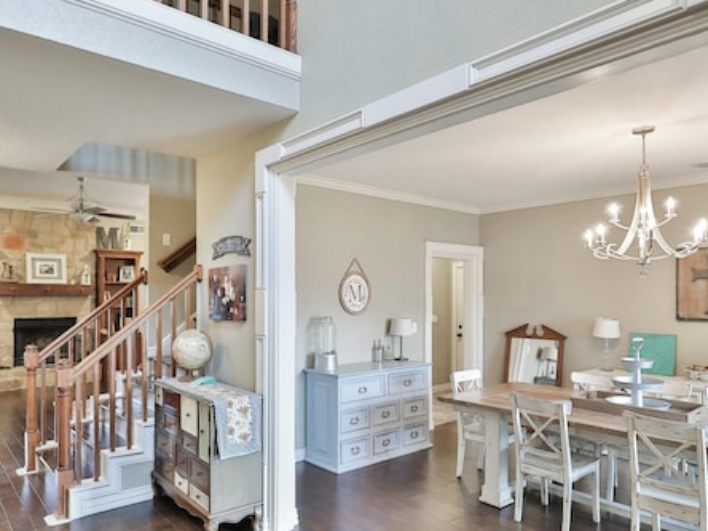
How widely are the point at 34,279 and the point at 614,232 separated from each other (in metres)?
8.13

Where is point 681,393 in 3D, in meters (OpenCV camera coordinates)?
(2.86, 1.14, 4.67)

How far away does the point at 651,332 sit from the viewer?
5520 mm

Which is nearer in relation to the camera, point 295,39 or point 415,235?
point 295,39

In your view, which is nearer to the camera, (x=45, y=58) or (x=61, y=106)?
(x=45, y=58)

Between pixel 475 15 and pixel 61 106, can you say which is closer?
pixel 475 15

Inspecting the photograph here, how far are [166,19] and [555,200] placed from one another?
16.3 ft

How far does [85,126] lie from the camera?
3.28 m

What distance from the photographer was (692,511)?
282 cm

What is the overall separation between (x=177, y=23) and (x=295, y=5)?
35.6 inches

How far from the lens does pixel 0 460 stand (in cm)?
415

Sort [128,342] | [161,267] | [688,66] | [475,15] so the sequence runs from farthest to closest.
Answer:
[161,267] > [128,342] > [688,66] > [475,15]

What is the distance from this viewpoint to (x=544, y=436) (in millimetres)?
3553

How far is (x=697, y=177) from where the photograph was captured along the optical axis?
524 centimetres

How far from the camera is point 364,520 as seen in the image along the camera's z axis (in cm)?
340

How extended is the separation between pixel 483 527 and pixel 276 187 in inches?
105

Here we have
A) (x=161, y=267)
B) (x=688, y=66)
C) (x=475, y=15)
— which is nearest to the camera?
(x=475, y=15)

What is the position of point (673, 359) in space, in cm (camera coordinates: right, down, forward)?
(318, 96, 534)

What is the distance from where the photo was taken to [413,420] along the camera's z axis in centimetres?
505

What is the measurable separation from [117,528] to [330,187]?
3.52m

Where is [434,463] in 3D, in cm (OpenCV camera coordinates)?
(74, 186, 471)

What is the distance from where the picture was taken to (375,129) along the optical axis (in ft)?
8.64

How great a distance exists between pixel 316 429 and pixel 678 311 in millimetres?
3811
